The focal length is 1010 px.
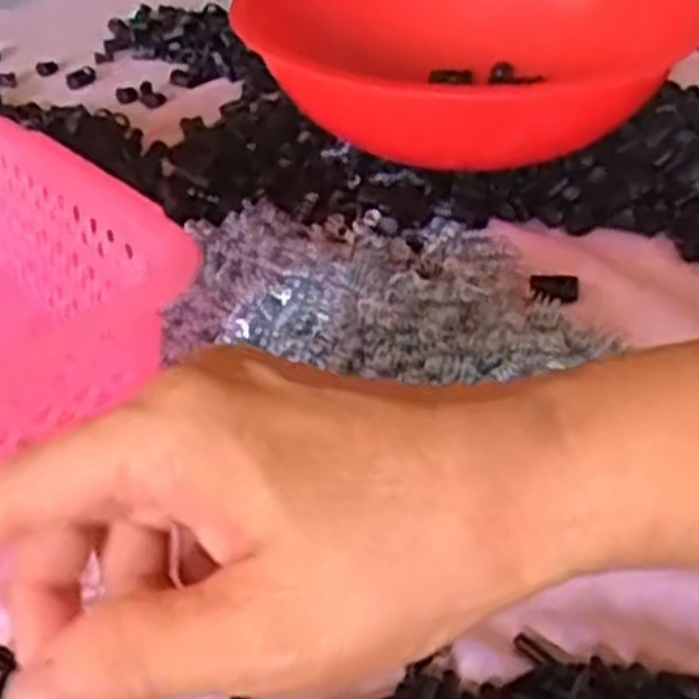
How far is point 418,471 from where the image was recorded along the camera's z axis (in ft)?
0.671

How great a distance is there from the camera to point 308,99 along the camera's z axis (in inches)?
18.75

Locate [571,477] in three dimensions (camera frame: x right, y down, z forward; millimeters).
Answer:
(45, 25, 207)

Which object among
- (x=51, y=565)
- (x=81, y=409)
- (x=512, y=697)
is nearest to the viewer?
(x=51, y=565)

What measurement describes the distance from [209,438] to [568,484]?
0.073 metres

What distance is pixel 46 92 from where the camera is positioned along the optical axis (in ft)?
2.245

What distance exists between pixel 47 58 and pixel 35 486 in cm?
58.1

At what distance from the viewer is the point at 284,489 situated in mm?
207

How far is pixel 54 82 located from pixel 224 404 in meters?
0.551

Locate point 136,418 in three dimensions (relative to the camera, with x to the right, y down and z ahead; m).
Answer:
(-0.044, 0.014, 0.215)

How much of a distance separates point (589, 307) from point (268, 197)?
0.559 feet

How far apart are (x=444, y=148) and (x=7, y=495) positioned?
302 mm

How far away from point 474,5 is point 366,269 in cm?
24.0

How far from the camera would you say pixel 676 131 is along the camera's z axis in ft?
1.756

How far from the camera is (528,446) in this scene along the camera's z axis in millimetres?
209

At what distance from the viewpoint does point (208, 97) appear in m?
0.668

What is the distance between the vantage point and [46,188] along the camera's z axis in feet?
1.420

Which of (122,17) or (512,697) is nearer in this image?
(512,697)

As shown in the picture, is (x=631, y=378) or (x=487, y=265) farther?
(x=487, y=265)

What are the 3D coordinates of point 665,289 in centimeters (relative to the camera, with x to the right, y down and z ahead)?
(14.6, -2.8, 46.2)

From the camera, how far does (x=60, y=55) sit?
2.414ft

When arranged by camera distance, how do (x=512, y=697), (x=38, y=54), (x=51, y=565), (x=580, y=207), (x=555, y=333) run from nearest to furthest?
(x=51, y=565), (x=512, y=697), (x=555, y=333), (x=580, y=207), (x=38, y=54)

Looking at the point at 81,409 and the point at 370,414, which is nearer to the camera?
the point at 370,414
